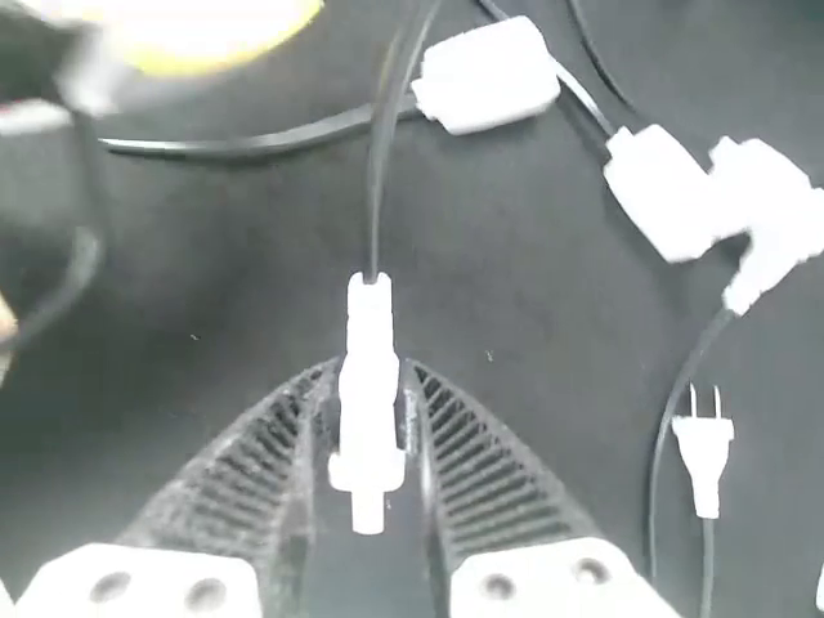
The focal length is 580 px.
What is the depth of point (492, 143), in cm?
26.1
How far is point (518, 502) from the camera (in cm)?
9.0
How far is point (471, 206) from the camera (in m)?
0.256
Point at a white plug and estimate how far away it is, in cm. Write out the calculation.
Pixel: (704, 438)
Opposite edges: (683, 457), (729, 444)
Apparent size = √((729 − 683)² + (457 − 444)²) = 48 px
Physical size ≈ 2.1 cm
Distance = focal length × physical size ÷ apparent size = 580 × 2.1 ÷ 48 = 25.4 cm
